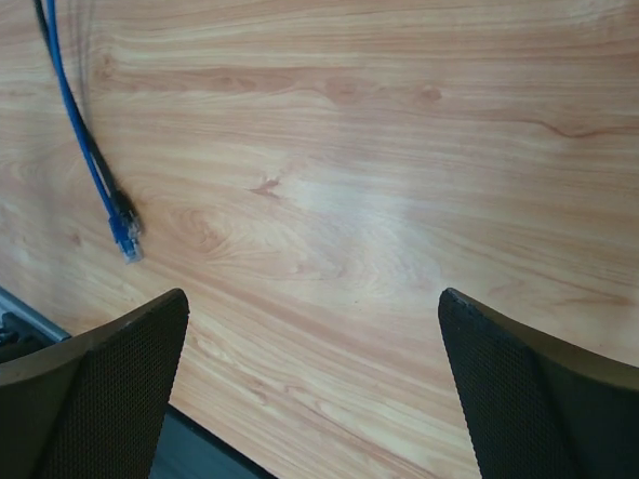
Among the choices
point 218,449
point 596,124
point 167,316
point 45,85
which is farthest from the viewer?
point 45,85

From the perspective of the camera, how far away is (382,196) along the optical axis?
0.21 meters

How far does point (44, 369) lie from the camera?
7.6 cm

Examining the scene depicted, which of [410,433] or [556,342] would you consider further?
[410,433]

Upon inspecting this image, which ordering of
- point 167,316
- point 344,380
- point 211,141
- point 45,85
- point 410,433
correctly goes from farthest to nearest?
point 45,85 > point 211,141 > point 344,380 > point 410,433 > point 167,316

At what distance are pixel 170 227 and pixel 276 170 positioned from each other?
0.385 ft

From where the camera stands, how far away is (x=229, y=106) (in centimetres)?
26.5

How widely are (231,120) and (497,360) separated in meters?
0.22

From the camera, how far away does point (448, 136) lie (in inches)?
7.44

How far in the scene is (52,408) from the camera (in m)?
0.07

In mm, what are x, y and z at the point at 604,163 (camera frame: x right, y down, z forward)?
(107, -28, 157)

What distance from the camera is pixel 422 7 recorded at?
0.613 feet

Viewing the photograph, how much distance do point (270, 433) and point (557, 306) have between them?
20.6 cm

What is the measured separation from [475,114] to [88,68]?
0.33 m

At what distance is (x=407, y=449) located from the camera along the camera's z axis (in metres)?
0.23

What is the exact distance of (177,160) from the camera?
0.30 metres

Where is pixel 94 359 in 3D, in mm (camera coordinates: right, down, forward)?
(-47, 25, 86)

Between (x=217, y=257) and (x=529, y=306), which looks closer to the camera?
(x=529, y=306)

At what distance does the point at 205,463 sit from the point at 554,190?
316 millimetres

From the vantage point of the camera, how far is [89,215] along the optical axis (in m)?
0.39

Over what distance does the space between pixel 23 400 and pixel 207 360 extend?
265 mm

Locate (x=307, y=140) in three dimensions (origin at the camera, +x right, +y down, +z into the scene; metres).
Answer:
(-0.007, -0.055, 0.234)

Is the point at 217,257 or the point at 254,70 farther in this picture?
the point at 217,257
